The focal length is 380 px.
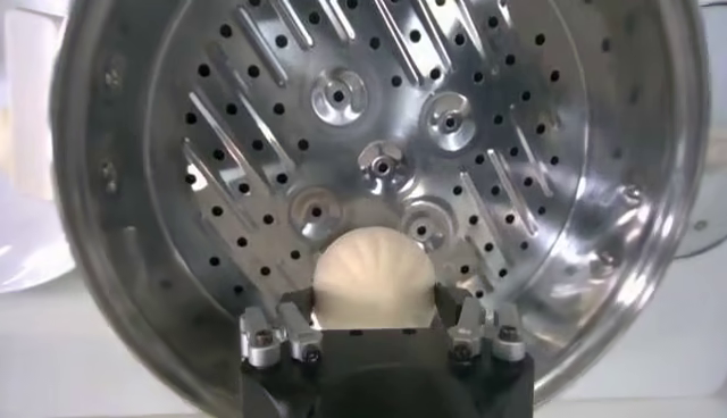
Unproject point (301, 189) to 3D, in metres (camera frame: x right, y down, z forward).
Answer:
(-0.041, -0.017, 0.239)

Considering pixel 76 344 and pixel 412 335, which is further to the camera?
pixel 76 344

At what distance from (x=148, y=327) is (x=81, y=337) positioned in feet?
1.02

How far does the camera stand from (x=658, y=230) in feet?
0.65

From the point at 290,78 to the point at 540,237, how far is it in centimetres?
20.4

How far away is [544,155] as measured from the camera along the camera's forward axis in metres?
0.26

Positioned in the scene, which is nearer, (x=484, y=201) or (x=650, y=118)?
(x=650, y=118)

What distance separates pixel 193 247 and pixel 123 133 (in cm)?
7.9

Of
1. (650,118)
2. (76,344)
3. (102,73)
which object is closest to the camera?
(102,73)

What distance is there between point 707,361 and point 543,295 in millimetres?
493

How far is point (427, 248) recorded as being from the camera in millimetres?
262

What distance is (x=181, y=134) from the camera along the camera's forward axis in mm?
218

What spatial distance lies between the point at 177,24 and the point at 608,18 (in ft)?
0.77

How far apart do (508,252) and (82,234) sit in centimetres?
25.4

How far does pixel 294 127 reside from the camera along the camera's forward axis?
0.746ft

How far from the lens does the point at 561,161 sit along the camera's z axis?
25.7cm

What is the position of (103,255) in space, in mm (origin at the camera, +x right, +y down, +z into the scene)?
(-118, 18, 167)

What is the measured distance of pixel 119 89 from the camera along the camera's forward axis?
176mm

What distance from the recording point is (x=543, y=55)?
0.773ft

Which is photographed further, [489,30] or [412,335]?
[489,30]

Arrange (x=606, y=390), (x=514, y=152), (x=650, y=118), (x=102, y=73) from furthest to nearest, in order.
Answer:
(x=606, y=390)
(x=514, y=152)
(x=650, y=118)
(x=102, y=73)

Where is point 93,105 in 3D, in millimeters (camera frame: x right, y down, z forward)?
(-116, -47, 157)

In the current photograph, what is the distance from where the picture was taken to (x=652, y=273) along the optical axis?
0.666ft
